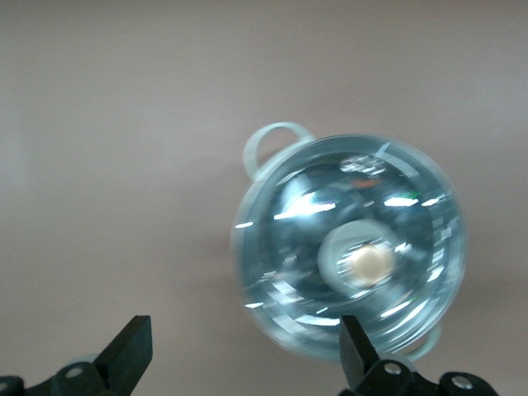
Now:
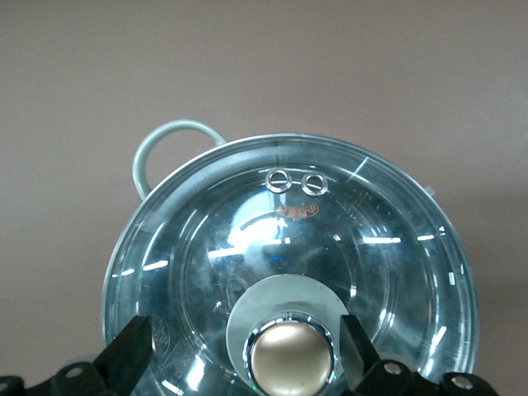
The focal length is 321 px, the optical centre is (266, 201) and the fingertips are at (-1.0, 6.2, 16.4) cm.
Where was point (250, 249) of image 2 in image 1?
[335, 206]
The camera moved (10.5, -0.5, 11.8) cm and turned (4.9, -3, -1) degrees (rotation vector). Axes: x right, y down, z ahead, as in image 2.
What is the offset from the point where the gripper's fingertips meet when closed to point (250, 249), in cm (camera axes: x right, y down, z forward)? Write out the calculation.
In image 1: (335, 206)
Lens distortion: small
Corrected for the turn = (335, 206) rotated by (-4.9, 3, 1) degrees = (353, 235)
Parallax in x = 353 − 250 = 103 px
Pixels from centre = 353 − 266 = 87 px
Depth = (focal length × move right − pixels from centre × move ahead) ÷ parallax = (321 × 10.5 − 87 × 11.8) ÷ 103 = (3370.5 − 1026.6) ÷ 103 = 2343.9 ÷ 103 = 22.8 cm
Right of the camera = (x − centre x) × depth ÷ focal length = (250 − 266) × 22.8 ÷ 321 = -1.1 cm
Down from the camera = (y − centre y) × depth ÷ focal length = (249 − 201) × 22.8 ÷ 321 = 3.4 cm
From the fingertips = (right, down, depth) − fingertips = (-1.1, 3.4, 22.8) − (-1.0, 6.2, 16.4) = (-0.1, -2.8, 6.4) cm
Would closing now pinch that exact spot? no
